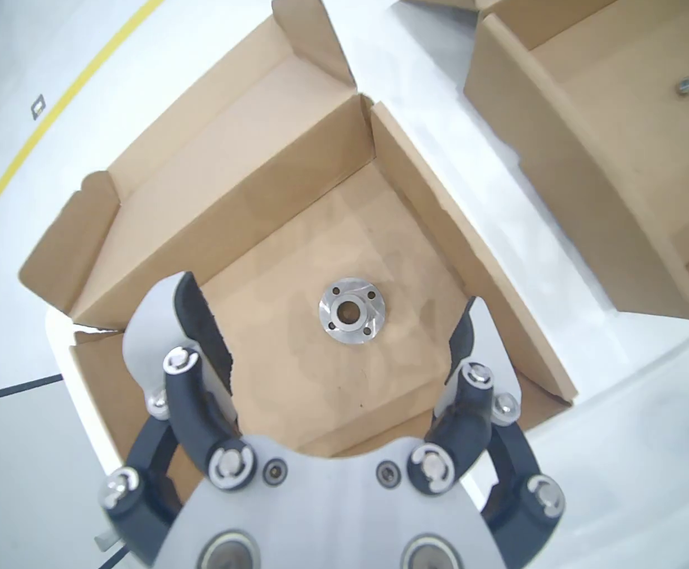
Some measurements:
Query: Let me know whether pixel (47,223) is farther from the camera than 70 cm. Answer yes or no.
Result: Yes
Query: Is pixel (144,75) located more distant from the camera compared to pixel (174,375)? Answer yes or no.
Result: Yes
Query: How far away does pixel (50,291) sit from the point where this was shot?
Result: 21.5 cm
Query: From where this photo was taken, how far away is pixel (246,147)?
Result: 20.6 cm
Query: Please tell me the depth of pixel (329,268) as seen from the camera.
Result: 23.4 cm
Query: I'm wondering how far pixel (174,375) is from pixel (47,223).
Result: 202.5 cm
